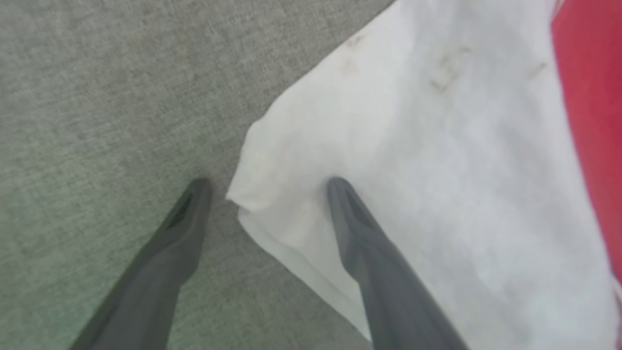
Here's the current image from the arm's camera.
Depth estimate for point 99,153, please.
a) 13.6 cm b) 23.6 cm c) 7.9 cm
c
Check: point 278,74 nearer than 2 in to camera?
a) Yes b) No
b
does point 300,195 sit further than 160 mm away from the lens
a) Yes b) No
b
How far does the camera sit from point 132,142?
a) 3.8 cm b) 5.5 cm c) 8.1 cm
c
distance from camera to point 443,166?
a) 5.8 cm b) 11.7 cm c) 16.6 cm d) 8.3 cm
b
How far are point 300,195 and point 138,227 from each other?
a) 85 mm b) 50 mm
b
